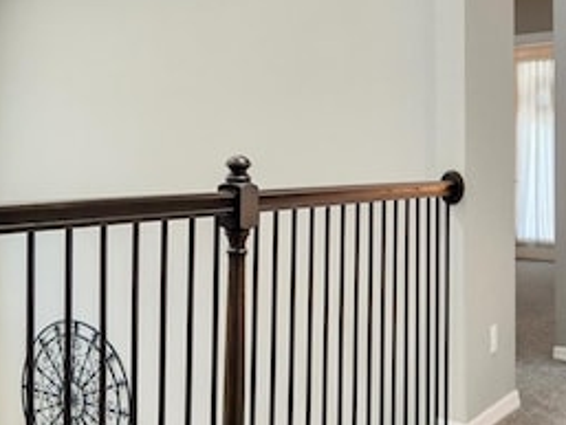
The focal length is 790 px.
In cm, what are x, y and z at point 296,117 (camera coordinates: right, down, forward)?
(5, -47, 390)

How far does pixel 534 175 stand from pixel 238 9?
18.9 feet

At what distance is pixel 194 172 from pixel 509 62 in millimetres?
1703

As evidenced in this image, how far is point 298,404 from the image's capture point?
393 centimetres

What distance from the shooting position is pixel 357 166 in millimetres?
3725

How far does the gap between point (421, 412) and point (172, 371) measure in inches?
62.2

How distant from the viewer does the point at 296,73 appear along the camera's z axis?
389 cm

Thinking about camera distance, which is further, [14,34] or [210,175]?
[14,34]

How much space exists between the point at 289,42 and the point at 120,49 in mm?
1213

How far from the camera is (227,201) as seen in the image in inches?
75.4

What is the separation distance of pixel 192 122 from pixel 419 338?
6.09 feet

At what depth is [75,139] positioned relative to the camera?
483 centimetres

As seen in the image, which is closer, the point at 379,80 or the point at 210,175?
the point at 379,80

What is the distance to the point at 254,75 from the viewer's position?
404 centimetres

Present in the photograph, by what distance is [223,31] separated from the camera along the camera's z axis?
413 centimetres

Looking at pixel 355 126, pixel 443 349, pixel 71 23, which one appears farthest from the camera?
pixel 71 23

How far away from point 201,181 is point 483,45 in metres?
1.69

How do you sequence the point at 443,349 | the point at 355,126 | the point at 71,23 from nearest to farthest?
the point at 443,349, the point at 355,126, the point at 71,23

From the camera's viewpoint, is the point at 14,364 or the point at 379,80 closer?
the point at 379,80

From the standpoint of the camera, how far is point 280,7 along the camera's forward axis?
3.92m

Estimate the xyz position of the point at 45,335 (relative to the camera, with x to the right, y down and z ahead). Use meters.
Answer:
(-1.57, 0.81, 5.03)

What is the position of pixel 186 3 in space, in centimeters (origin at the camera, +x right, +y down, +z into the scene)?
(-54, -116, 426)

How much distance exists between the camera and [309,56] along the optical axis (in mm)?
3843
